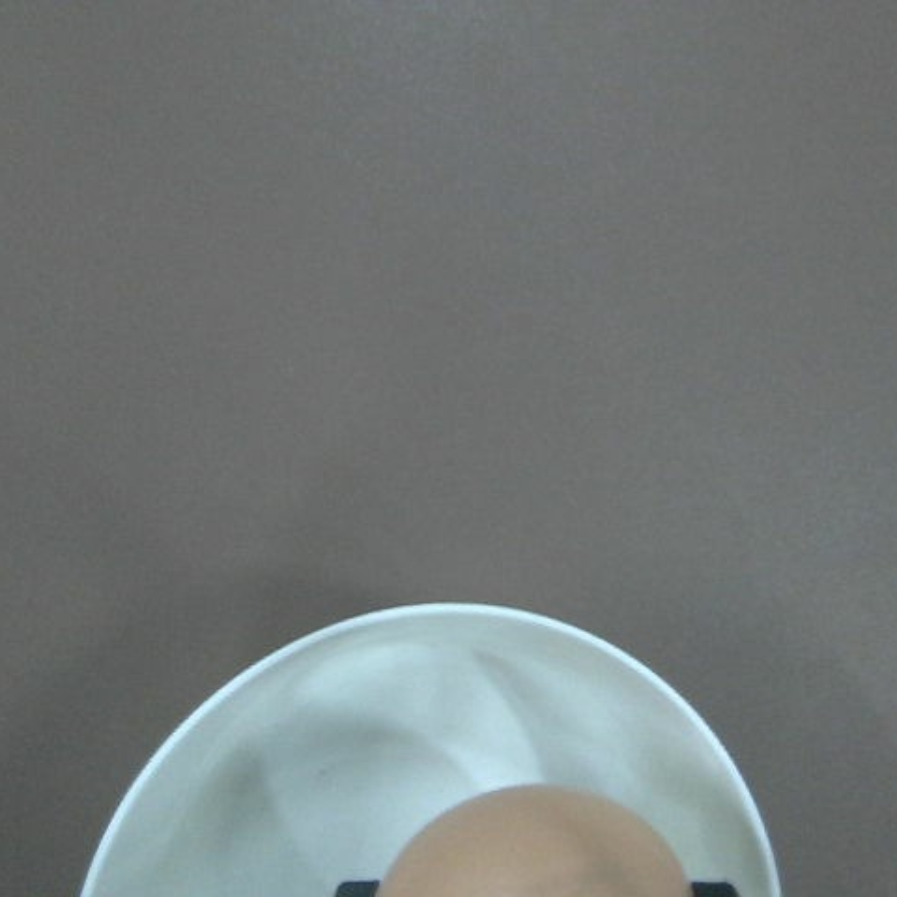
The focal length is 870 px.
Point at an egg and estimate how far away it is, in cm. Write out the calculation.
Pixel: (529, 840)
Endpoints: (410, 840), (664, 840)
Apparent size = 664 - 410 = 254 px
Physical size ≈ 4.4 cm
Depth = focal length × physical size / apparent size = 870 × 4.4 / 254 = 15.1 cm
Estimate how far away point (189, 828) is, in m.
0.171
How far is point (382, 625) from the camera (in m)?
0.176
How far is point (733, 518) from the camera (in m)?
0.212
